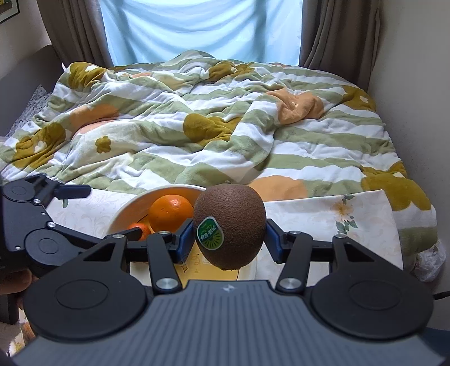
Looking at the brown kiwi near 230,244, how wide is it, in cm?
It's about 4.3cm across.
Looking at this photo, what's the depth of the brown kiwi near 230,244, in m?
Approximately 0.112m.
